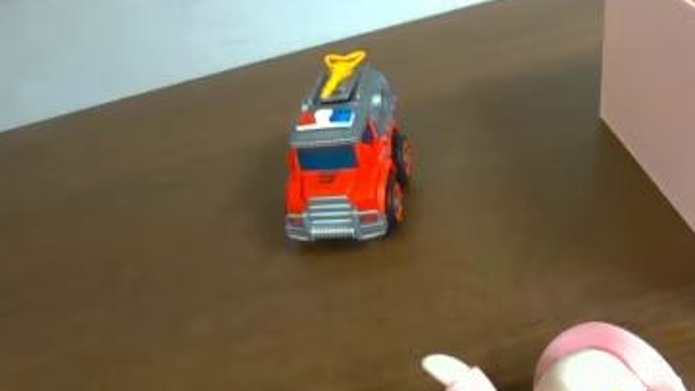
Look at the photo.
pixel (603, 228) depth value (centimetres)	32.3
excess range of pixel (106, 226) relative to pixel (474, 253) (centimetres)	9.7
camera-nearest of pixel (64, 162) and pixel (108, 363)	pixel (108, 363)
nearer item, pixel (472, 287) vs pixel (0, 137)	pixel (472, 287)
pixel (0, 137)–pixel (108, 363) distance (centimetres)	37.4
